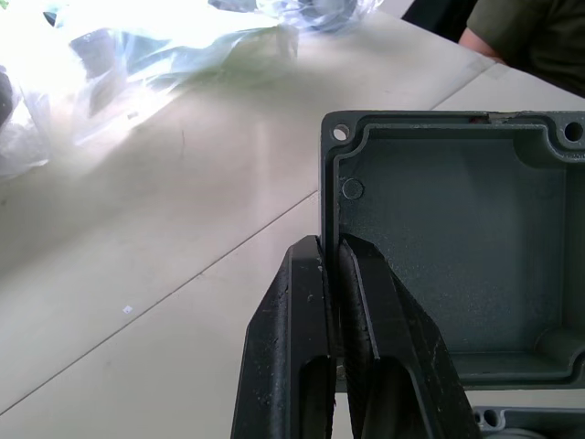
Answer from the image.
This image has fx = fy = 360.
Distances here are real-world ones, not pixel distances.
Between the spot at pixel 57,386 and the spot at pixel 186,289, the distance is 9.0 cm.
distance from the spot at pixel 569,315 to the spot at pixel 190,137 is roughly 32.4 cm
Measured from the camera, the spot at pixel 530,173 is 10.5 cm away.
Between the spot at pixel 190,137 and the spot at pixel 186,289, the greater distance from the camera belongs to the spot at pixel 190,137.
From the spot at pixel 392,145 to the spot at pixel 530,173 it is 4.2 cm.
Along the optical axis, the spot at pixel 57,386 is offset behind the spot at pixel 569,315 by 9.9 cm.
